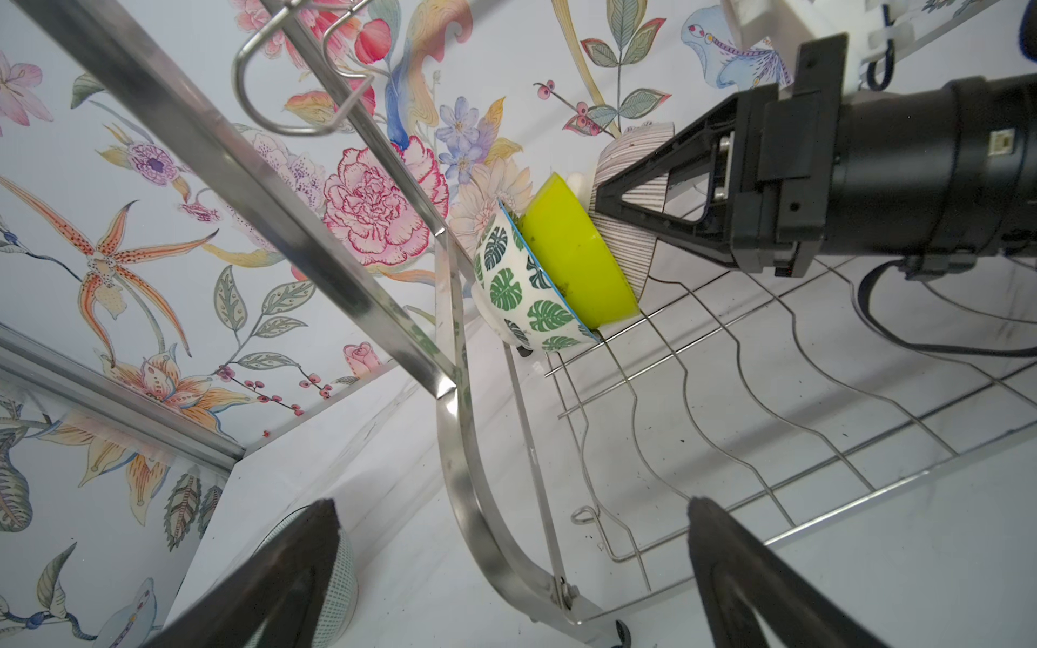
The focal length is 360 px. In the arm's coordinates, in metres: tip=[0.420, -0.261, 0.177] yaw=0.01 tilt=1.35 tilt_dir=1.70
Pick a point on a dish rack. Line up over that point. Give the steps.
Dish rack: at (469, 493)
Going straight down, the gripper lands at: (661, 643)
Gap right in the picture ≈ -0.031 m
Gap up in the picture ≈ 0.024 m
Picture right, in the arm's axes = (cos(yaw), sin(yaw)) = (cos(0.01), sin(0.01)) = (1.000, 0.010)
Picture up, in the arm's axes = (-sin(yaw), cos(yaw)) = (-0.010, 1.000)
Move = gap right · picture right + gap up · picture up = -0.031 · (1.000, 0.010) + 0.024 · (-0.010, 1.000) = (-0.031, 0.024) m
Target = tip + move = (0.420, -0.261) + (-0.031, 0.024) = (0.389, -0.237) m
Length of the move = √((-0.031)² + 0.024²) = 0.039 m
Lined up already (within 0.02 m)? 0.039 ≥ 0.02, so no
